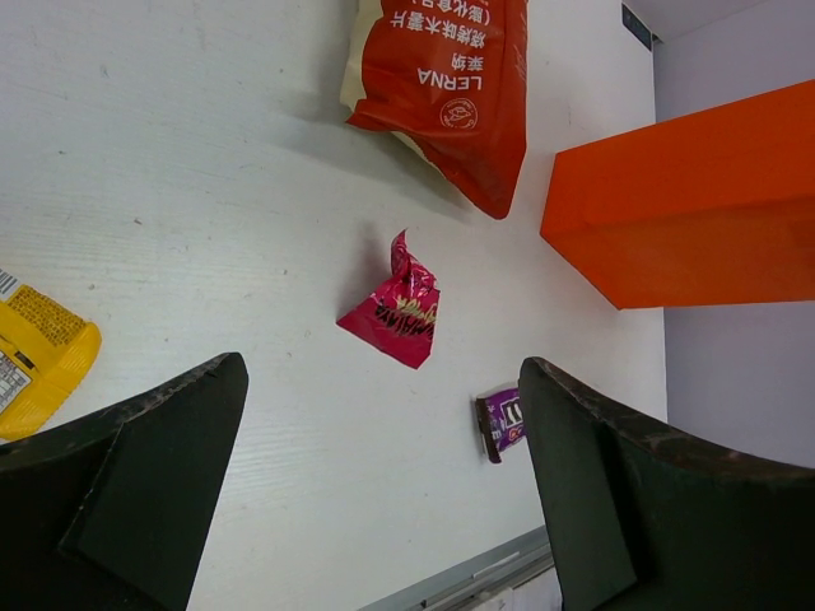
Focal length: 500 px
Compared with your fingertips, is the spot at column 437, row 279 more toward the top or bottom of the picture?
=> Top.
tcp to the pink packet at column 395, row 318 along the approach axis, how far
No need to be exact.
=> 146 mm.
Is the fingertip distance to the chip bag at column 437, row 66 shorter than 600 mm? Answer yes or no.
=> Yes.
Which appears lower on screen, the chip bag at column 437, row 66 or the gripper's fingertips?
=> The gripper's fingertips.
